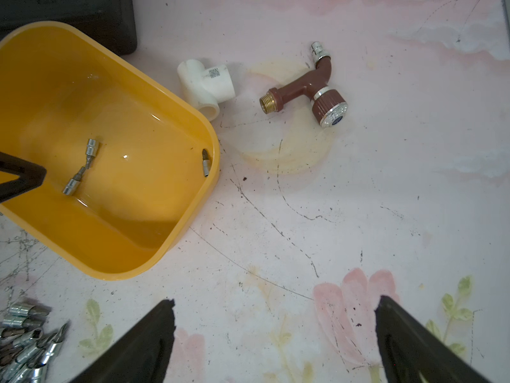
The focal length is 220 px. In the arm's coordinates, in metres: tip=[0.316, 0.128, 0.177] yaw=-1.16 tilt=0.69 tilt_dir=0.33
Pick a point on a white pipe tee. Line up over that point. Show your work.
White pipe tee: pixel (206, 86)
Where the gripper would land: (265, 266)
Gap right in the picture ≈ -0.071 m
Gap up in the picture ≈ 0.187 m
Picture right, in the arm's axes = (cos(yaw), sin(yaw)) = (cos(-1.16), sin(-1.16)) = (0.399, -0.917)
Picture up, in the arm's axes = (-sin(yaw), cos(yaw)) = (0.917, 0.399)
Move = gap right * picture right + gap up * picture up = -0.071 * (0.399, -0.917) + 0.187 * (0.917, 0.399) = (0.143, 0.140) m
Goal = tip + move = (0.316, 0.128) + (0.143, 0.140) = (0.459, 0.268) m
Distance to move = sqrt(0.143^2 + 0.140^2) = 0.200 m
Lined up to begin with (within 0.02 m)? 0.200 >= 0.02, so no
